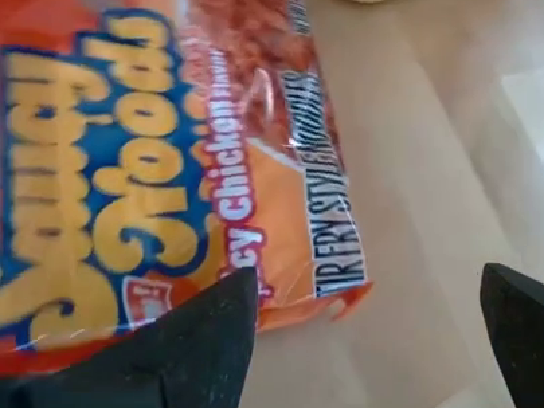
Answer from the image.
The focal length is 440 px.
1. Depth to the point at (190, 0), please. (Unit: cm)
Its depth is about 14.1 cm.
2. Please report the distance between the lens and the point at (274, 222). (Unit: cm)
Approximately 12.3 cm.
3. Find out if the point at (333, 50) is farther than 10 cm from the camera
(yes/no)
Yes.
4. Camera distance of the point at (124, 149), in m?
It's roughly 0.119 m from the lens.
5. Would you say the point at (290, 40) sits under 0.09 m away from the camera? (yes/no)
No.
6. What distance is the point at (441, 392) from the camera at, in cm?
It's roughly 15.2 cm from the lens.
